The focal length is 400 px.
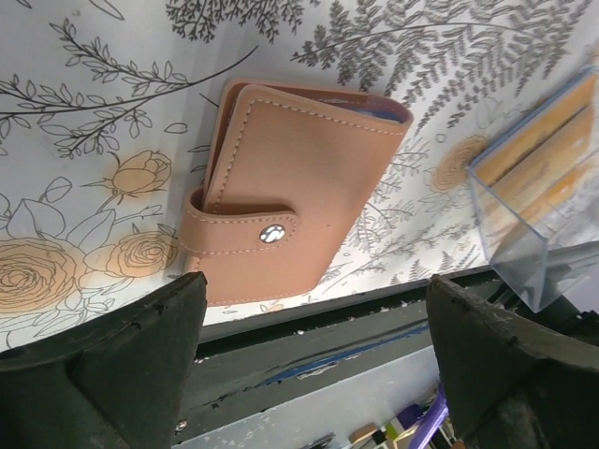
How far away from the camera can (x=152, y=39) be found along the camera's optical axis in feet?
0.35

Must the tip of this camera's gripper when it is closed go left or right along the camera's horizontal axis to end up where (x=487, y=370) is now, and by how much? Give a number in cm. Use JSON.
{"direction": "right", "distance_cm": 3.9}

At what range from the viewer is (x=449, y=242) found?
0.998 feet

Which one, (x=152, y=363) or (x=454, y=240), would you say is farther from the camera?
(x=454, y=240)

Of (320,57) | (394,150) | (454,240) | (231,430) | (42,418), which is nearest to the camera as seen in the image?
(42,418)

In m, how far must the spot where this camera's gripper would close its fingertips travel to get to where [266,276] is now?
0.04

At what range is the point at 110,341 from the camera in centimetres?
8.3

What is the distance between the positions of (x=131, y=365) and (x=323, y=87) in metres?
0.11

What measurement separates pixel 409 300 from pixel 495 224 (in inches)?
4.32

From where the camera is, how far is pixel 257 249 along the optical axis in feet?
0.53

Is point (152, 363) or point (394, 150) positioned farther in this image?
point (394, 150)

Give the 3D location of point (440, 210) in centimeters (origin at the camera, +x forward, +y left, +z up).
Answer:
(25.8, -9.2, 0.9)

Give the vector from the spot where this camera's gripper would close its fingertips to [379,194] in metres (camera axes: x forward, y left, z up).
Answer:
(0.061, -0.037, 0.036)

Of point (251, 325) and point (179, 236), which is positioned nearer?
point (179, 236)

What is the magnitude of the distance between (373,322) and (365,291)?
68mm

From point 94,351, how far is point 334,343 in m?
0.28

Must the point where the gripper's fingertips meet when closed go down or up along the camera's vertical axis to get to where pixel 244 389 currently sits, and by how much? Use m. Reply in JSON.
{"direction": "down", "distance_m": 0.104}

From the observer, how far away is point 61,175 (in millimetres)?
122

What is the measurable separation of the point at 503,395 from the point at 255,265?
0.11m

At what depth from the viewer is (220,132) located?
0.426 feet

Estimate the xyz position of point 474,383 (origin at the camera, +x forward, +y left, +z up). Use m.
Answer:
(0.099, -0.044, -0.040)

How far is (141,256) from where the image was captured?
0.528 ft

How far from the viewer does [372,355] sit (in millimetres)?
406

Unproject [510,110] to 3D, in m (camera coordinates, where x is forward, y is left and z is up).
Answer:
(0.215, -0.116, 0.063)

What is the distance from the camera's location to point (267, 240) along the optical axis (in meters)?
0.16

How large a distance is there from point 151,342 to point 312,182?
3.10 inches

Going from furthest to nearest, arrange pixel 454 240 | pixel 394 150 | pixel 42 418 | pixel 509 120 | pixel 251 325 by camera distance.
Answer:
pixel 454 240 → pixel 251 325 → pixel 509 120 → pixel 394 150 → pixel 42 418
